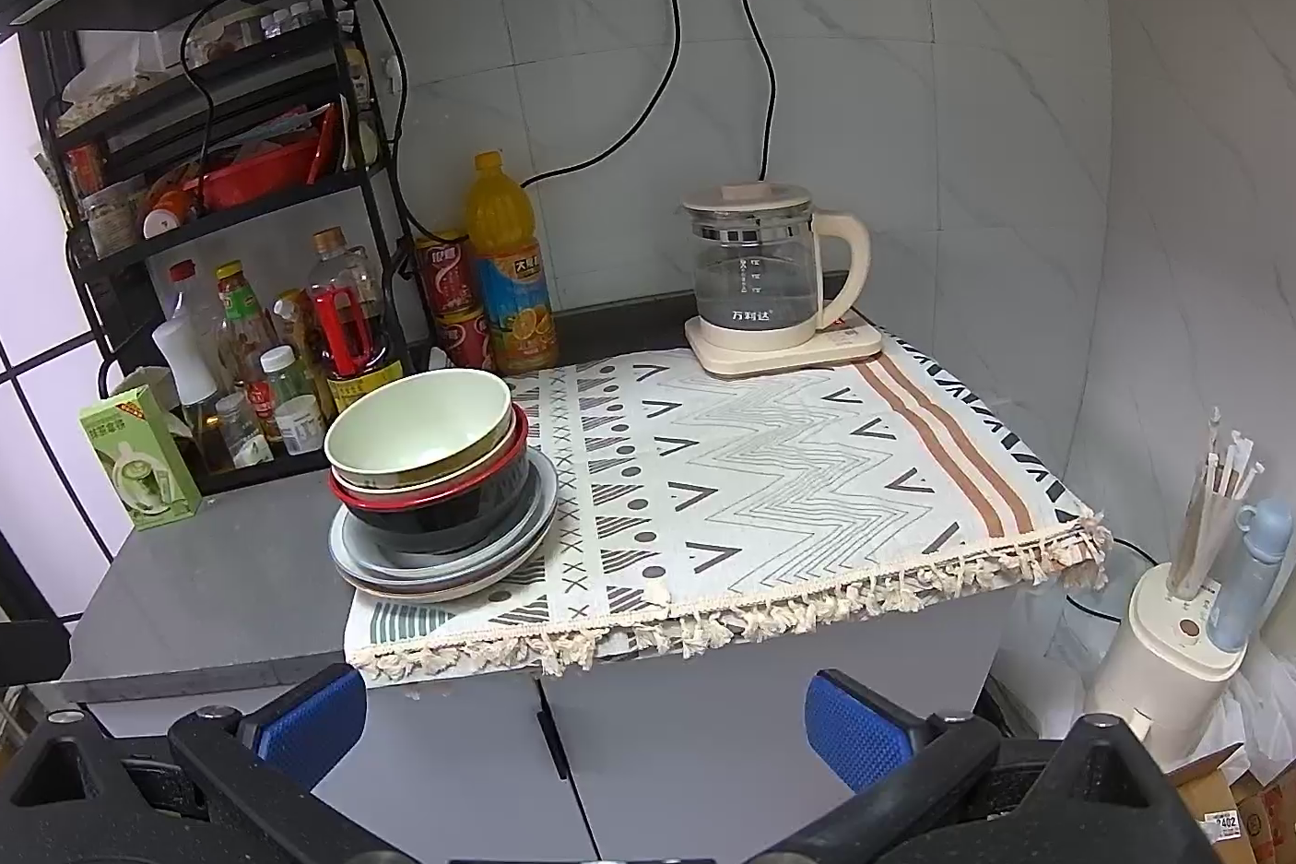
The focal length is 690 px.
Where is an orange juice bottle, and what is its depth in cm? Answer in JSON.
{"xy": [499, 211], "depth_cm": 75.2}
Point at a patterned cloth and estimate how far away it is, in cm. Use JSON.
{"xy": [719, 511], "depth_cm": 58.6}
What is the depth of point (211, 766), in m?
0.070
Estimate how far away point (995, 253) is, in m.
0.916
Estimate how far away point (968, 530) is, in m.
0.514
